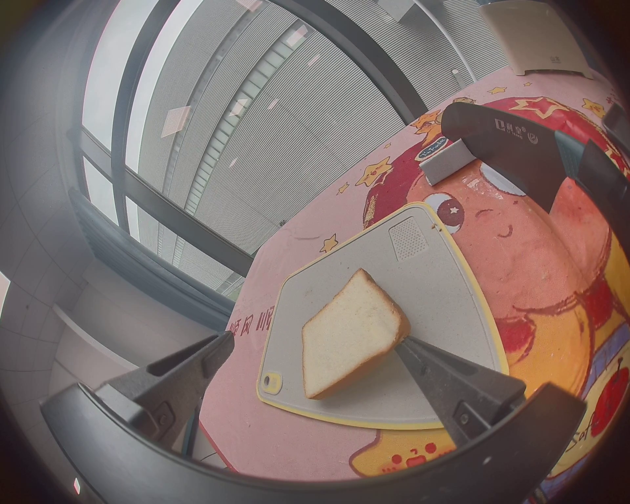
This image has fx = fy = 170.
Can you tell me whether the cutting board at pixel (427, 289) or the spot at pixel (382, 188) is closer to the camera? The cutting board at pixel (427, 289), I think.
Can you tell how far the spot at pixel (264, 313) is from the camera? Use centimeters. Roughly 30.4cm.
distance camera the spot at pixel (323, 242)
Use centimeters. 28.9cm from the camera.
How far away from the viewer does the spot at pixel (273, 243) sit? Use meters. Maybe 0.524m.
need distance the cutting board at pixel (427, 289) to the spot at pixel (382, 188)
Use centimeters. Just about 18.3cm.
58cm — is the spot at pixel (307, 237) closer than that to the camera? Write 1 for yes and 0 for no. 1
